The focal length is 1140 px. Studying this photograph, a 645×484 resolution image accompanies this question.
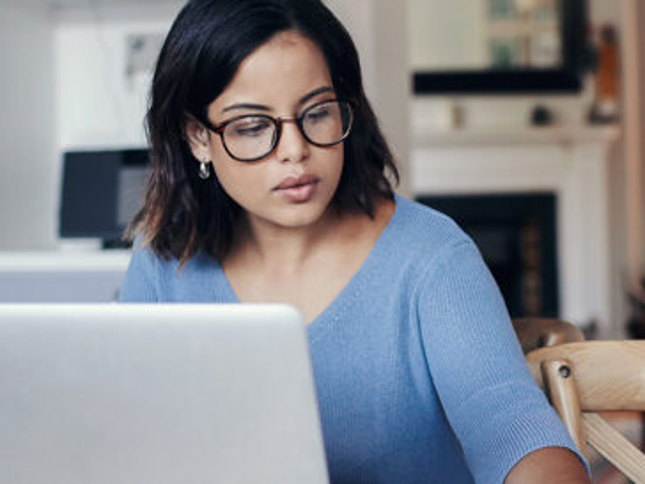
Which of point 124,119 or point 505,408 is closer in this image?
point 505,408

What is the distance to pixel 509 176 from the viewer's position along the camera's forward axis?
5.48 m

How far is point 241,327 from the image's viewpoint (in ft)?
2.00

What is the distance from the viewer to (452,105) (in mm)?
5453

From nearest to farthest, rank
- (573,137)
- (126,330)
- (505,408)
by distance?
(126,330)
(505,408)
(573,137)

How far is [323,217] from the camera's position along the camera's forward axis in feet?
3.67

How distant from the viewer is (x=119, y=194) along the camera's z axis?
8.46 ft

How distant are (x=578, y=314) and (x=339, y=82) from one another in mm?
4646

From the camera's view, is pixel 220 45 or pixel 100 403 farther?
pixel 220 45

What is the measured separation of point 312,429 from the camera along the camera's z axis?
0.63m

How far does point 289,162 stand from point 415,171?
4.56m

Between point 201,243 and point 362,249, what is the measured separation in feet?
0.54

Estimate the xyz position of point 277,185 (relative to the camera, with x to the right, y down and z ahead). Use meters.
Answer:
(-0.04, -0.05, 0.99)

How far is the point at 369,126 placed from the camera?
1148mm

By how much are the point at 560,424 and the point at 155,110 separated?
48 centimetres

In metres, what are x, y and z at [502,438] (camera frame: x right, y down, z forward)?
(0.14, 0.15, 0.86)

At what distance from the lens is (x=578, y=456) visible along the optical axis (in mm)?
860

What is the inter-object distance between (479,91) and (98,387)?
4938mm

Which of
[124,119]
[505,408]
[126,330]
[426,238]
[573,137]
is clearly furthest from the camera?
[573,137]

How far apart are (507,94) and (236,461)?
16.4 ft

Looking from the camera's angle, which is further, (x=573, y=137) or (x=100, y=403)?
(x=573, y=137)

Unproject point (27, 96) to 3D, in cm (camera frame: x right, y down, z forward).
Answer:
(-69, -34, 272)

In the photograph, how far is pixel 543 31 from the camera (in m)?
5.45
